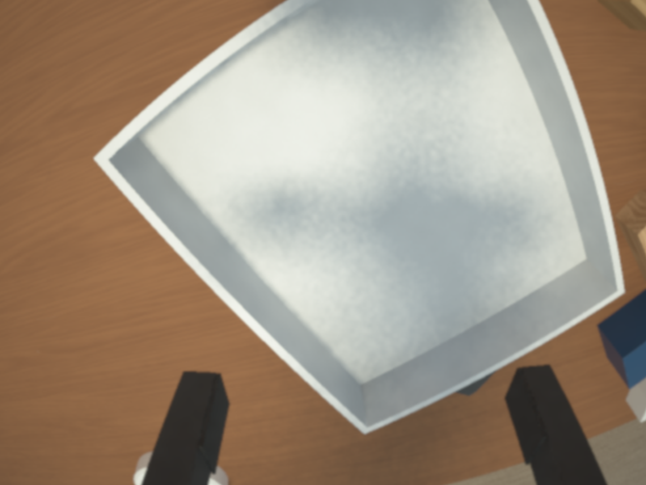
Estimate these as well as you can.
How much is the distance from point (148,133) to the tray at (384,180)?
12.2 centimetres.
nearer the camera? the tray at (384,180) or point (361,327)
The tray at (384,180).
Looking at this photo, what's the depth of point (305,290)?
24.4 centimetres.
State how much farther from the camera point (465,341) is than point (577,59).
7.3 centimetres.
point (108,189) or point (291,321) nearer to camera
Point (108,189).
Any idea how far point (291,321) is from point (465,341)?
11.4 centimetres.
